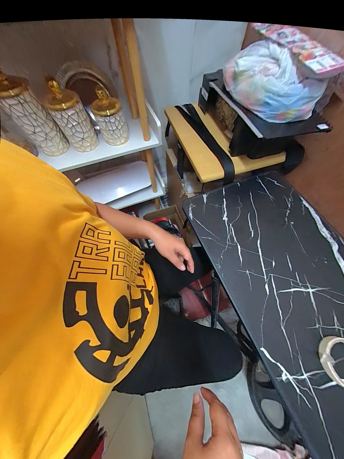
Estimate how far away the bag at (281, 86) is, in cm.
43.2
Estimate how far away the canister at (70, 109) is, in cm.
51.6
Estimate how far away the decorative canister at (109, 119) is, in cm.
53.9
